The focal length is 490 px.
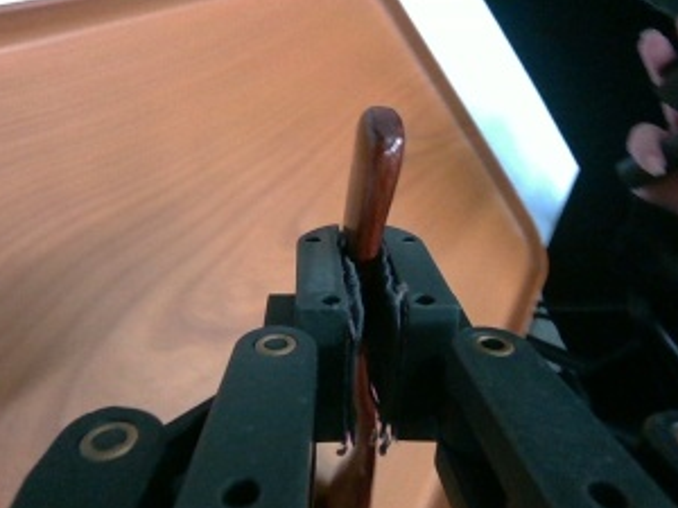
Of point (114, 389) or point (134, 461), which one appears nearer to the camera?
point (134, 461)

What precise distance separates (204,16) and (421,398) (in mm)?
213

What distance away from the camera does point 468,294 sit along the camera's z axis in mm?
310

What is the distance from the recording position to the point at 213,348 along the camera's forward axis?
6.96 inches

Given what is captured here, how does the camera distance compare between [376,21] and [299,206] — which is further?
[376,21]

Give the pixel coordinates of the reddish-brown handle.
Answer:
(371, 186)

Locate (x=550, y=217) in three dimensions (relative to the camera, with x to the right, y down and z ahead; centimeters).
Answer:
(18.8, -3.2, 45.0)

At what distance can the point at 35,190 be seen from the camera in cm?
15.0

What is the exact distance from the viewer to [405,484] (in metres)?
0.223

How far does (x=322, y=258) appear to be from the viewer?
3.78 inches

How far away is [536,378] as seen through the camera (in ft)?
0.216

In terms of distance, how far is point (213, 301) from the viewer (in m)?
0.183

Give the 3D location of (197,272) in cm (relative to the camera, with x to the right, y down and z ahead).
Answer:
(-5.4, 0.7, 18.2)

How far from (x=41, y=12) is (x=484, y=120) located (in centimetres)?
34.3

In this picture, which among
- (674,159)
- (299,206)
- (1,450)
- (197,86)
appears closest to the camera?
(1,450)

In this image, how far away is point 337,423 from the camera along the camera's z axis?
8.2 centimetres

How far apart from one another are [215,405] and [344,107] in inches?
9.69

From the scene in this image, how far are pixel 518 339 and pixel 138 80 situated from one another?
0.585ft
